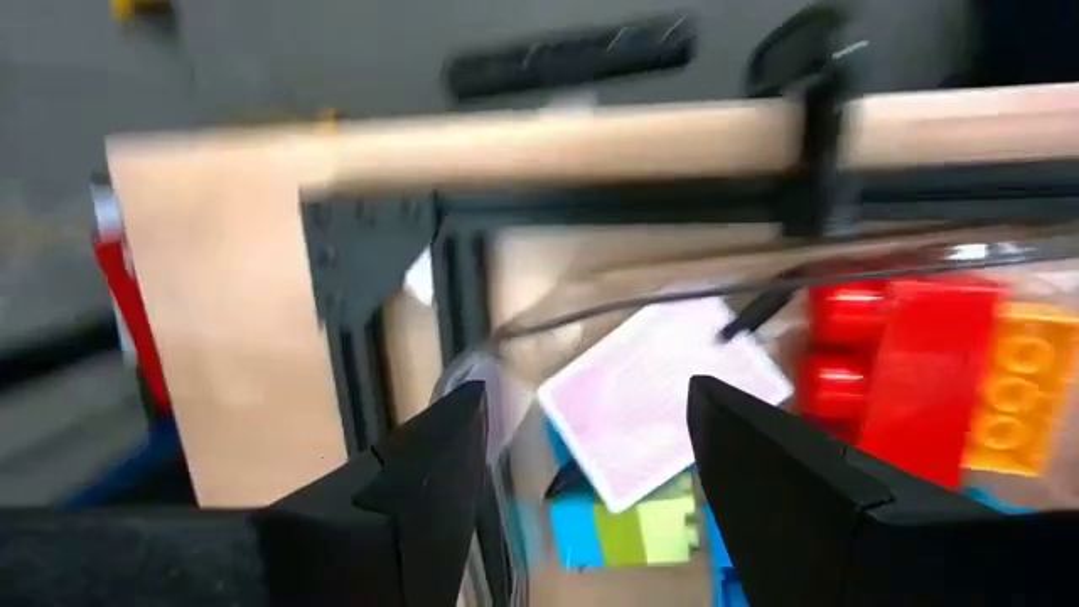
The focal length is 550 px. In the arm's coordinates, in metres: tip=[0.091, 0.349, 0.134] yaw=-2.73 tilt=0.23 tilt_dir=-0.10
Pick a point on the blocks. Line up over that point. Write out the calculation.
Blocks: pixel (912, 365)
Going straight down, the gripper lands at: (630, 282)
Error right in the image ≈ 0.105 m
Error up in the image ≈ -0.023 m
Image right, in the arm's axes = (cos(yaw), sin(yaw)) = (cos(-2.73), sin(-2.73)) = (-0.916, -0.400)
Image up, in the arm's axes = (-sin(yaw), cos(yaw)) = (0.400, -0.916)
Move = error right × image right + error up × image up = 0.105 × (-0.916, -0.400) + (-0.023) × (0.400, -0.916) = (-0.105, -0.021) m
New position = tip + move = (0.091, 0.349) + (-0.105, -0.021) = (-0.014, 0.328) m
Distance to move = √((-0.105)² + (-0.021)²) = 0.107 m
Lined up before the move (within 0.02 m)? 0.107 ≥ 0.02, so no
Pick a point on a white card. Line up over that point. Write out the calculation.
White card: pixel (649, 405)
Going straight down, the gripper lands at: (630, 282)
Error right in the image ≈ 0.011 m
Error up in the image ≈ -0.050 m
Image right, in the arm's axes = (cos(yaw), sin(yaw)) = (cos(-2.73), sin(-2.73)) = (-0.916, -0.400)
Image up, in the arm's axes = (-sin(yaw), cos(yaw)) = (0.400, -0.916)
Move = error right × image right + error up × image up = 0.011 × (-0.916, -0.400) + (-0.050) × (0.400, -0.916) = (-0.030, 0.041) m
New position = tip + move = (0.091, 0.349) + (-0.030, 0.041) = (0.061, 0.390) m
Distance to move = √((-0.030)² + 0.041²) = 0.051 m
Lined up before the move (within 0.02 m)? 0.051 ≥ 0.02, so no
